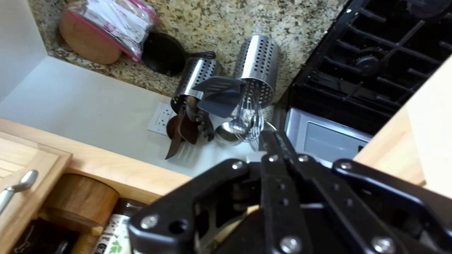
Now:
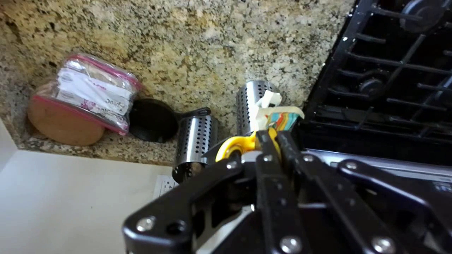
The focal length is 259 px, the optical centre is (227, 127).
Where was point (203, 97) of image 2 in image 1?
[212, 42]
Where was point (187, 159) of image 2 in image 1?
[185, 92]
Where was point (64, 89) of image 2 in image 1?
[91, 8]
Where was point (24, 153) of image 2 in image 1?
[52, 60]
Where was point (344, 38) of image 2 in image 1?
[348, 10]
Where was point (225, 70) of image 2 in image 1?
[235, 20]
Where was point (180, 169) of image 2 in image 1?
[178, 101]
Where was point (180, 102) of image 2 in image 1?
[191, 43]
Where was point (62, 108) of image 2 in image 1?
[88, 25]
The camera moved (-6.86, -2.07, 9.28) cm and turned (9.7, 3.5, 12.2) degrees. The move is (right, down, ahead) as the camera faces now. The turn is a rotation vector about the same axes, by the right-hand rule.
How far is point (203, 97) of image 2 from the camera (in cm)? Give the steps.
Same point in image 1: (212, 42)
Lens distortion: small
With the camera's turn undone = (212, 42) rotated by (-9.7, -3.5, -12.2) degrees = (184, 94)
Disparity in x = 184 - 203 = -19 px
Pixels from centre = 184 - 227 = -43 px
Depth = (focal length * move right - pixels from centre * move ahead) / disparity = (259 * (-6.86) - (-43) * 9.28) / (-19) = (-1776.74 - (-399.04)) / (-19) = -1377.7 / (-19) = 72.5 cm
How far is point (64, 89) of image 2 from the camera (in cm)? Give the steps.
Same point in image 1: (91, 8)
Lens distortion: small
With the camera's turn undone = (91, 8) rotated by (-9.7, -3.5, -12.2) degrees = (60, 86)
Disparity in x = 60 - 64 = -4 px, too small to triangulate
Depth ≈ 57.7 cm
